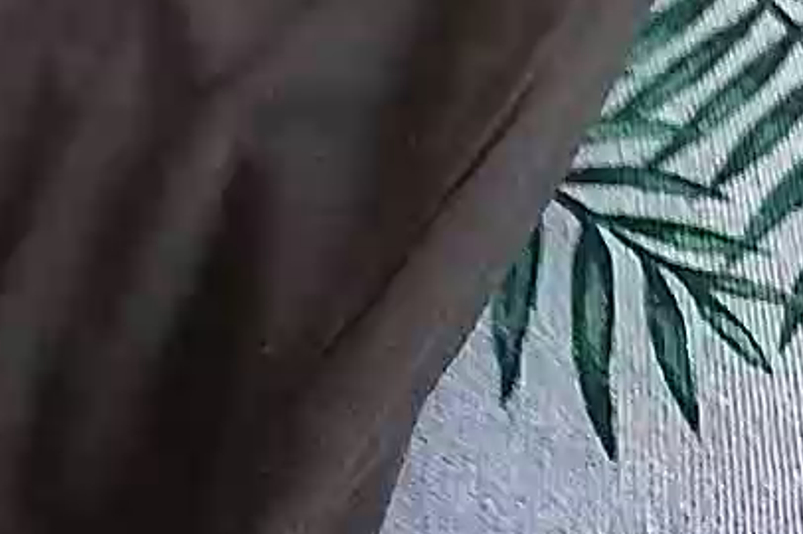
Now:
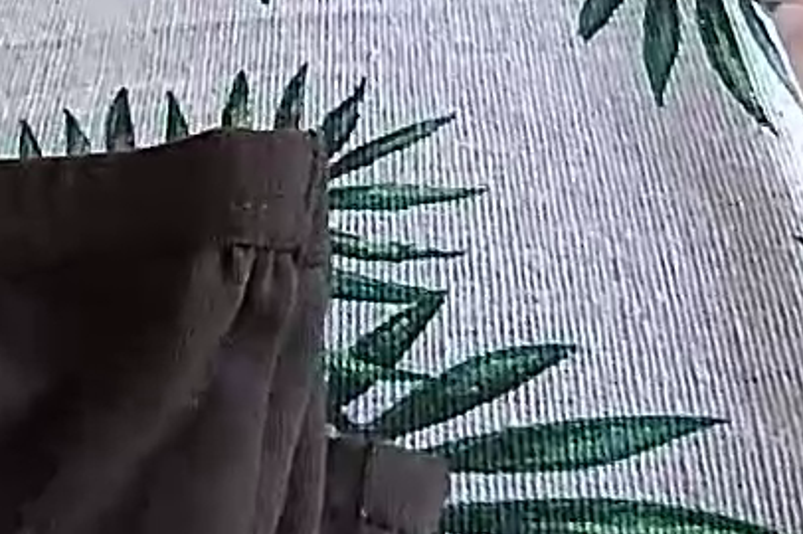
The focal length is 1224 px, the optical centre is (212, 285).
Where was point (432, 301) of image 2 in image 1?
out of view
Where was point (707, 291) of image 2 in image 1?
out of view
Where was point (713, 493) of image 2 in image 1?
out of view
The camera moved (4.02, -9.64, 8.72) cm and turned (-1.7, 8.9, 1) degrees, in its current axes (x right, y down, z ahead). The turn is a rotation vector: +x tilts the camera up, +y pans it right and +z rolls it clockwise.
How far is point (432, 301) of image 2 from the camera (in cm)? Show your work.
In image 1: out of view, so can't triangulate
Depth ≈ 15.8 cm
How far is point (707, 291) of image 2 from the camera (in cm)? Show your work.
In image 1: out of view, so can't triangulate
Depth ≈ 15.2 cm
